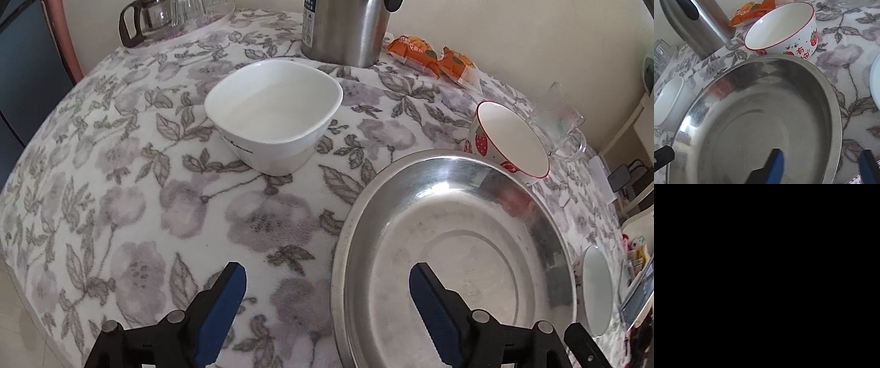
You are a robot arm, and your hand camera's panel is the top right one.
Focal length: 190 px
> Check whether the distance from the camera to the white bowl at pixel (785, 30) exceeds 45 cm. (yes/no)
no
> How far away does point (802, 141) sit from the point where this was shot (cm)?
17.7 cm
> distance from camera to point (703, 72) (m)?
0.433 m
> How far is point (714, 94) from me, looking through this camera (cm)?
27.2 cm
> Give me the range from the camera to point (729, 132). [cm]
24.3 cm
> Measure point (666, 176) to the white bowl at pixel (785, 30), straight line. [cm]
29.9 cm
